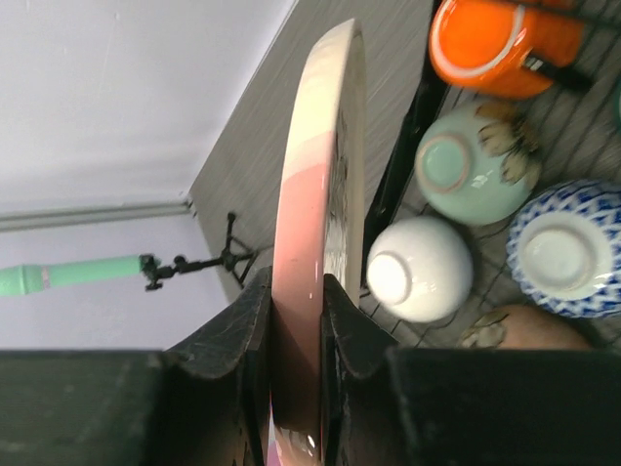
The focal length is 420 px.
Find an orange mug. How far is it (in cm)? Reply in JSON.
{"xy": [502, 44], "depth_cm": 29.5}
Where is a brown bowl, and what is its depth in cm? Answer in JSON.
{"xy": [517, 326], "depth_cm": 35.9}
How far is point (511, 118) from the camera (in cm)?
36.1
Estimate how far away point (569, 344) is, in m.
0.342
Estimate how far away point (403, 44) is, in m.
0.491
